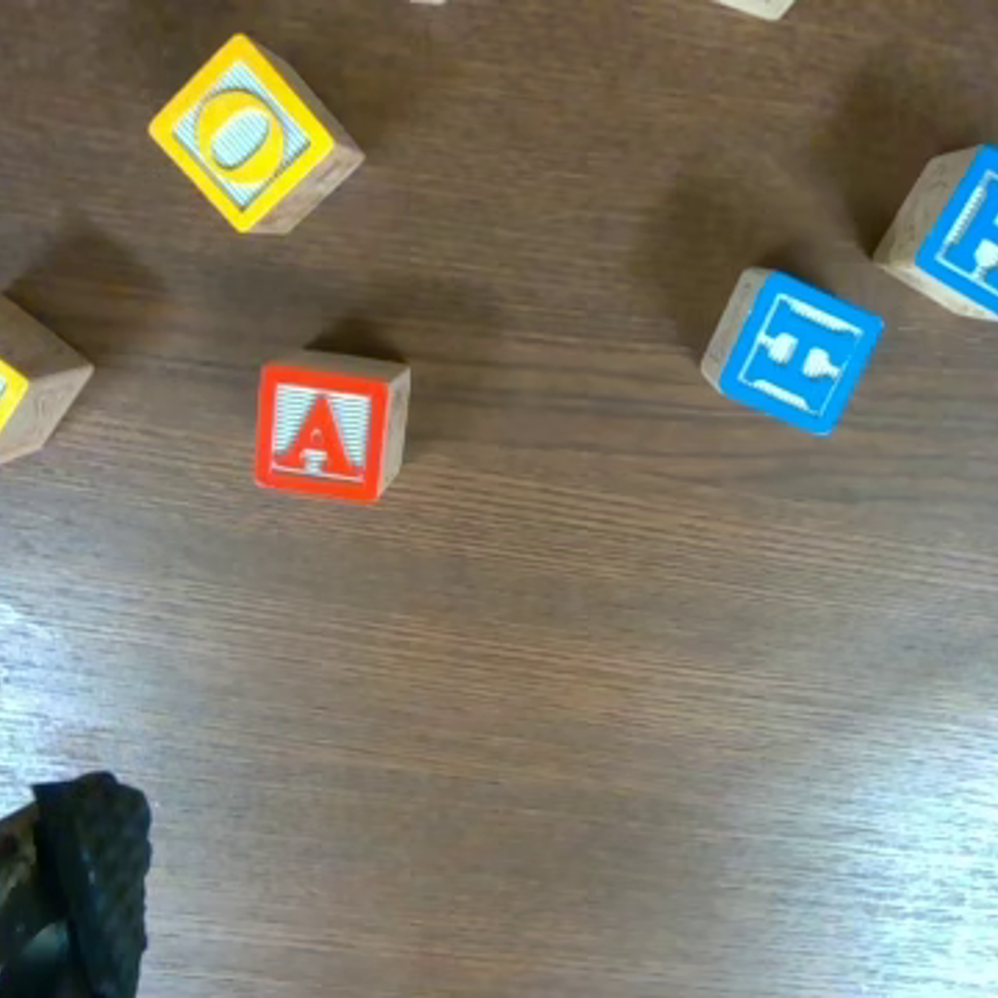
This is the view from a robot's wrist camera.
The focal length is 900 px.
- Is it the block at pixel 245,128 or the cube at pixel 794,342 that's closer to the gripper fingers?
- The cube is the nearer one.
